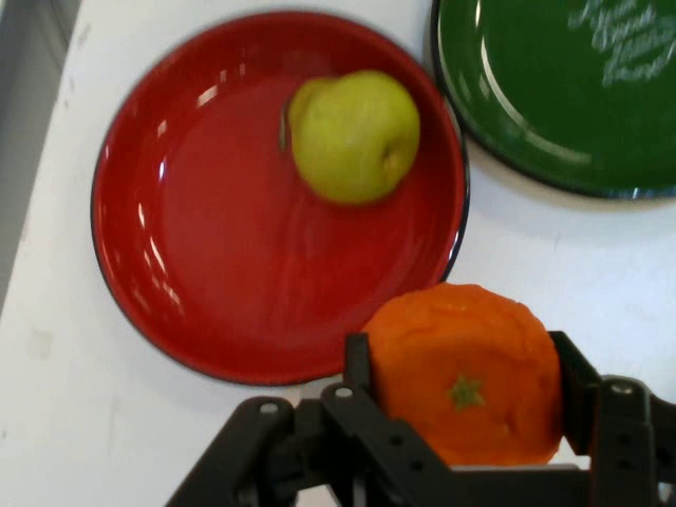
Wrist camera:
What's farther from the viewpoint: the yellow-green apple or the red plate seen at (211, 265)?
The red plate.
Looking at the picture, what's the actual width of the yellow-green apple? Use m.
0.078 meters.
Distance between the orange seen at (464, 375) and the red plate seen at (211, 265) please
Use m.
0.308 meters.
camera to the green plate seen at (528, 105) distance pls
Use m.
0.407 meters.
